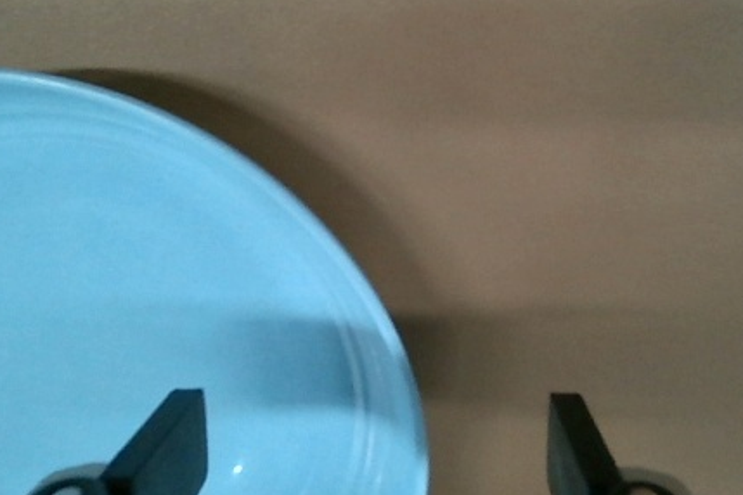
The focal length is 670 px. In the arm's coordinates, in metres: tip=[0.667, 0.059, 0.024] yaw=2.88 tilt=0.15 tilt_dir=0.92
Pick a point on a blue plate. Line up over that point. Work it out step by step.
Blue plate: at (94, 308)
Where the gripper would land: (386, 394)
Error right in the picture ≈ -0.081 m
Error up in the picture ≈ 0.018 m
Picture right, in the arm's axes = (cos(yaw), sin(yaw)) = (cos(2.88), sin(2.88)) = (-0.966, 0.259)
Picture up, in the arm's axes = (-sin(yaw), cos(yaw)) = (-0.259, -0.966)
Move = error right × picture right + error up × picture up = -0.081 × (-0.966, 0.259) + 0.018 × (-0.259, -0.966) = (0.074, -0.038) m
New position = tip + move = (0.667, 0.059) + (0.074, -0.038) = (0.741, 0.021) m
Distance to move = √(0.074² + (-0.038)²) = 0.083 m
Lined up already (within 0.02 m)? 0.083 ≥ 0.02, so no
